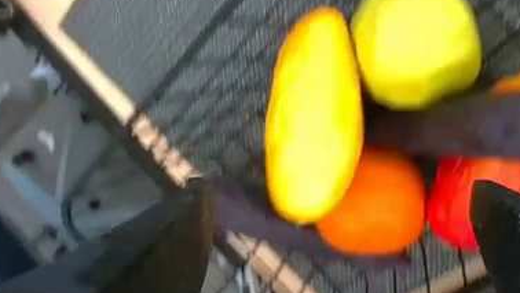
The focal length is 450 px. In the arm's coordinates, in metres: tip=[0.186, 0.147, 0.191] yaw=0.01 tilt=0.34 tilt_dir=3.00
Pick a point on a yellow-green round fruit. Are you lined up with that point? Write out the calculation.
Yellow-green round fruit: pixel (416, 35)
Going straight down, the gripper lands at: (413, 79)
Offset right in the picture ≈ 0.000 m
Offset up in the picture ≈ 0.023 m
Picture right, in the arm's axes = (cos(yaw), sin(yaw)) = (cos(0.01), sin(0.01)) = (1.000, 0.010)
Picture up, in the arm's axes = (-sin(yaw), cos(yaw)) = (-0.010, 1.000)
Move = offset right * picture right + offset up * picture up = 0.000 * (1.000, 0.010) + 0.023 * (-0.010, 1.000) = (0.000, 0.023) m
Target = tip + move = (0.186, 0.147) + (0.000, 0.023) = (0.186, 0.170) m
Length of the move = sqrt(0.000^2 + 0.023^2) = 0.023 m
Lined up (within 0.02 m)? 0.023 >= 0.02, so no
